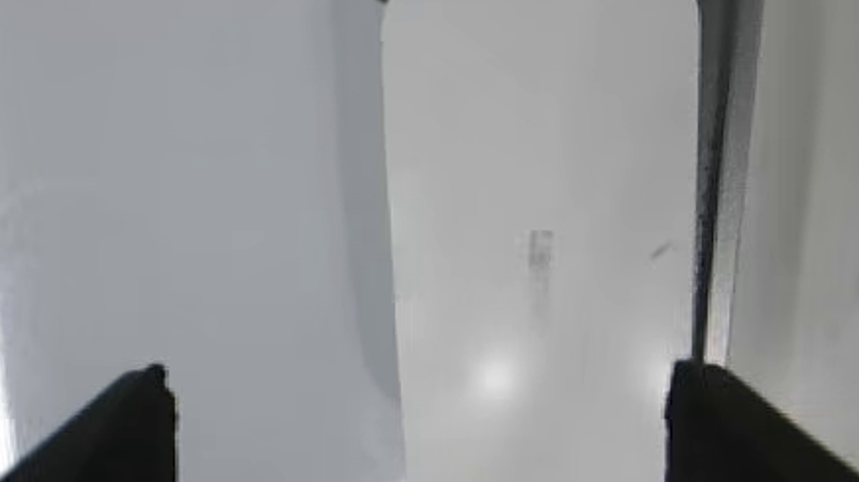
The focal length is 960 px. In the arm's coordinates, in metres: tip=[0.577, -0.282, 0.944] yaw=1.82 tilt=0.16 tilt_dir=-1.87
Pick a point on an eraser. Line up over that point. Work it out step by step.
Eraser: pixel (539, 233)
Spot straight below the gripper: (463, 216)
Offset right in the image ≈ 0.016 m
Offset up in the image ≈ -0.002 m
Image right, in the arm's axes = (cos(yaw), sin(yaw)) = (cos(1.82), sin(1.82)) = (-0.247, 0.969)
Image up, in the arm's axes = (-sin(yaw), cos(yaw)) = (-0.969, -0.247)
Move = offset right × image right + offset up × image up = 0.016 × (-0.247, 0.969) + (-0.002) × (-0.969, -0.247) = (-0.002, 0.016) m
New position = tip + move = (0.577, -0.282) + (-0.002, 0.016) = (0.575, -0.266) m
Length of the move = √((-0.002)² + 0.016²) = 0.016 m
Lined up already (within 0.02 m)? 0.016 < 0.02, so yes
